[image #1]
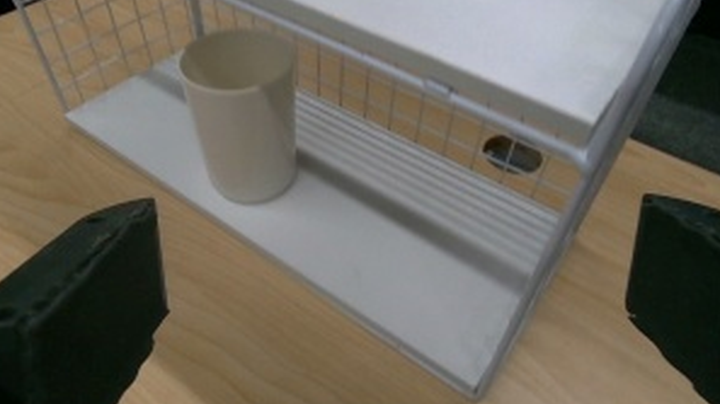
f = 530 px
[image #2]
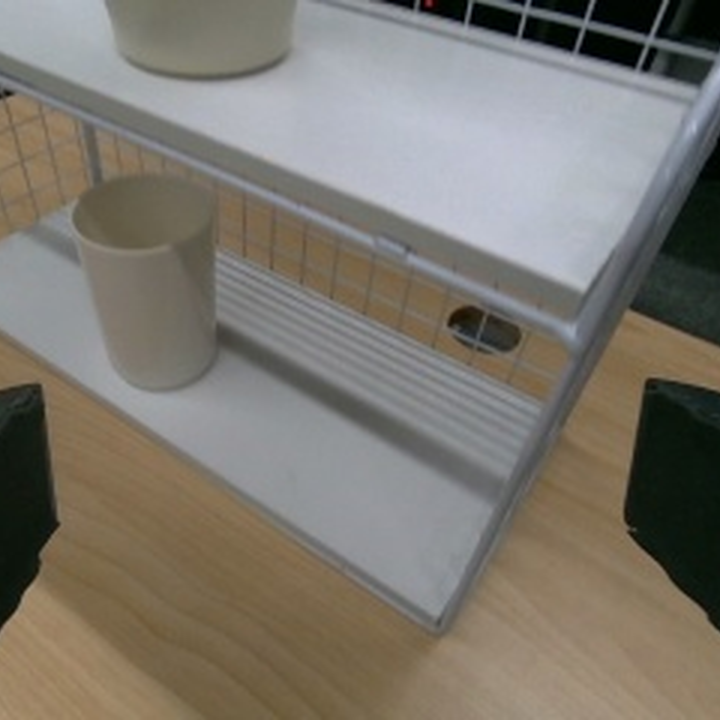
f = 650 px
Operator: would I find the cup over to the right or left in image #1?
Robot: left
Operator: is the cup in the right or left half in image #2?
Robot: left
